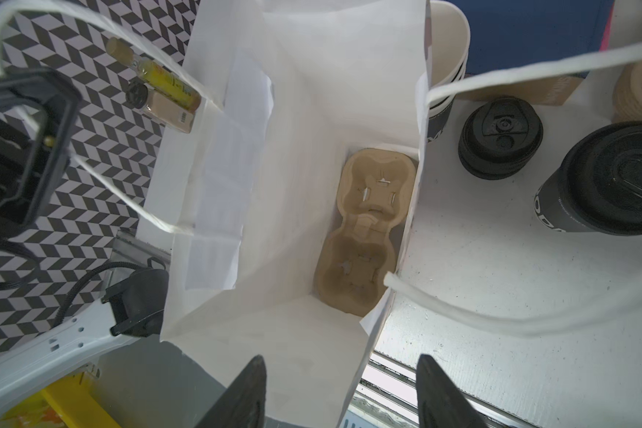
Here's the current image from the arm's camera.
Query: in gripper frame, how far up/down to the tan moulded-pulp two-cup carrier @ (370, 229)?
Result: 0.071 m down
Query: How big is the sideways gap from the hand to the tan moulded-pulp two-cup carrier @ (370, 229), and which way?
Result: 0.064 m to the right
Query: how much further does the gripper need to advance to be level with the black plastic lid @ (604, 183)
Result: 0.133 m
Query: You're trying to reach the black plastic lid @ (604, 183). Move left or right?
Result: right
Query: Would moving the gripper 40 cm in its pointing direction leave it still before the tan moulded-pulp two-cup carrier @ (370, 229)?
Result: nope
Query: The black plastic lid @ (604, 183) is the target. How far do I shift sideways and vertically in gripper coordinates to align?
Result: 0.225 m to the right and 0.027 m up
